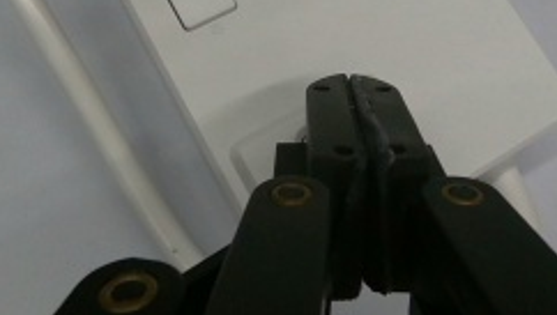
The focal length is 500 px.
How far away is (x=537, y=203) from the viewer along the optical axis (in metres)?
0.138

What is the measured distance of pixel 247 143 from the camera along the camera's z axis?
111mm

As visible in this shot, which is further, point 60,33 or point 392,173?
point 60,33

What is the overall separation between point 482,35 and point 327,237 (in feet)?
0.264

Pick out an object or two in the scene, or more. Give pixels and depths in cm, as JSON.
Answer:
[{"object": "round white plug", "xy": [256, 143], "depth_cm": 11.1}]

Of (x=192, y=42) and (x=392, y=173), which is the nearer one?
(x=392, y=173)

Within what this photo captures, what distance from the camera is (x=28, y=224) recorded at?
0.131 m

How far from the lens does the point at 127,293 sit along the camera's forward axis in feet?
0.211

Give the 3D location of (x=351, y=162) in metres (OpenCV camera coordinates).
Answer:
(0.012, 0.001, 0.079)

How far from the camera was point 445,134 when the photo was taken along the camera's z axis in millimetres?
115

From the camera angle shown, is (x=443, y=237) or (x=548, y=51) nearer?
(x=443, y=237)

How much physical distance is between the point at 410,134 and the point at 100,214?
0.086 metres

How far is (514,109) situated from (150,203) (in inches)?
3.52

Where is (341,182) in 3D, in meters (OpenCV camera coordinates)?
(0.010, 0.004, 0.079)

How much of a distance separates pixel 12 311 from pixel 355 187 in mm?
95

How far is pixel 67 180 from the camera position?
0.438 ft

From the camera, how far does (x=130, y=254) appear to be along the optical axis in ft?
0.430

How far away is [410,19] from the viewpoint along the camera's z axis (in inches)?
4.69
